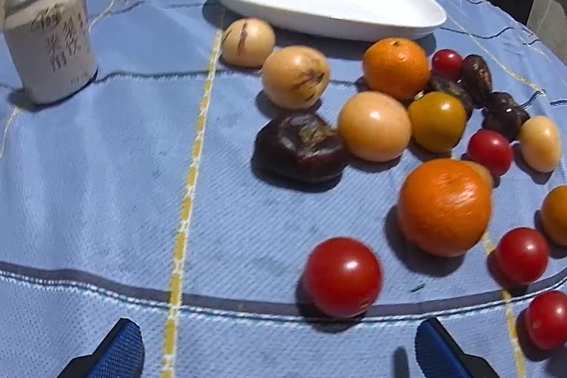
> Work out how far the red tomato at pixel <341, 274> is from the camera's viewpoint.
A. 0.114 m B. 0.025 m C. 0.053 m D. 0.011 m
A. 0.114 m
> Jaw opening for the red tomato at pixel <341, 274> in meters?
0.028 m
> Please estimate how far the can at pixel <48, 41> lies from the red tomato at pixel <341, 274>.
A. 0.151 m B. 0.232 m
B. 0.232 m
